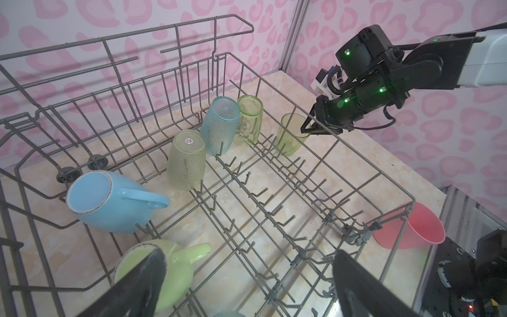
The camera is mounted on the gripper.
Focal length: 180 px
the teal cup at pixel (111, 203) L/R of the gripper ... Left
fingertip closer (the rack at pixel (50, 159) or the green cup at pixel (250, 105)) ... The green cup
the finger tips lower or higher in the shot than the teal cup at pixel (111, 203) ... Lower
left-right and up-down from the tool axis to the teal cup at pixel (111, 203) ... Left by 178 millimeters and down by 68 millimeters
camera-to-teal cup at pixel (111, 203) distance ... 237 millimeters
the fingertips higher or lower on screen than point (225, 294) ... Higher
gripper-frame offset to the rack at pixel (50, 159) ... Left by 360 millimeters, down by 60 millimeters and forward by 235 millimeters
